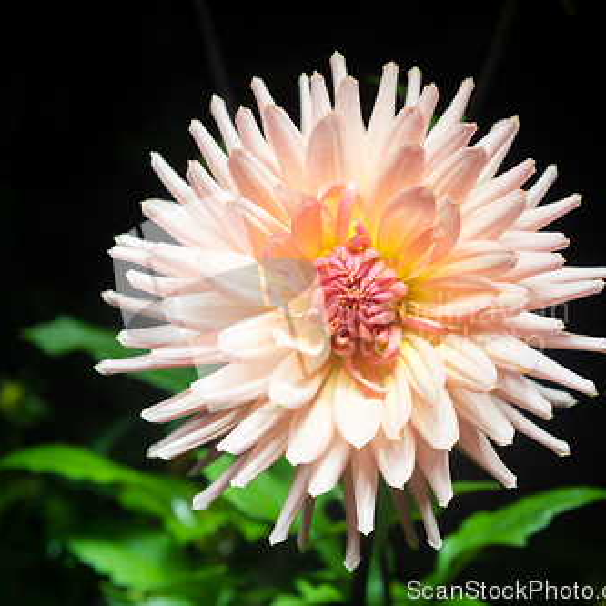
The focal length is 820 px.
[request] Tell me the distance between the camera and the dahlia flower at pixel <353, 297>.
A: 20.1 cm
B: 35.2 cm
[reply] A: 20.1 cm
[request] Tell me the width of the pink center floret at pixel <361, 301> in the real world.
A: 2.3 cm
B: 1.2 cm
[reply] A: 2.3 cm
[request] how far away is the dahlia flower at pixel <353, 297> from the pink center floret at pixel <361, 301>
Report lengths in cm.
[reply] 0.2 cm.
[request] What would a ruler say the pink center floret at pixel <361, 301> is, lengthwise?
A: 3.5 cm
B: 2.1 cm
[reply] A: 3.5 cm
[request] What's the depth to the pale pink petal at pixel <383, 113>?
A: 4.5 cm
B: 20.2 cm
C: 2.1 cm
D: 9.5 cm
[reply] B: 20.2 cm
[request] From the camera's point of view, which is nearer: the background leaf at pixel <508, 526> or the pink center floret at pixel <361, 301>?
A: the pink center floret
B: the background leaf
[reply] A: the pink center floret
